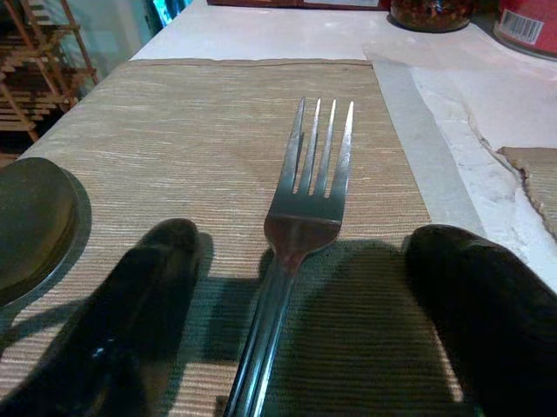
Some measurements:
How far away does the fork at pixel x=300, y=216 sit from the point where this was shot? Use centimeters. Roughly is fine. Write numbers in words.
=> Twelve centimetres.
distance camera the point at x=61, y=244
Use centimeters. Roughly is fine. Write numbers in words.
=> Eleven centimetres.
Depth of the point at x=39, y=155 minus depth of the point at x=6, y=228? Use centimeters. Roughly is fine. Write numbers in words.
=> Four centimetres.
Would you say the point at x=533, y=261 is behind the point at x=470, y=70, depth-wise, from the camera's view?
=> No.
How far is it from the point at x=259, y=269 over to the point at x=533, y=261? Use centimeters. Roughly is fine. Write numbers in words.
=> Eight centimetres.
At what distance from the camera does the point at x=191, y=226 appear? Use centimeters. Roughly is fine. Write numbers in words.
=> Ten centimetres.
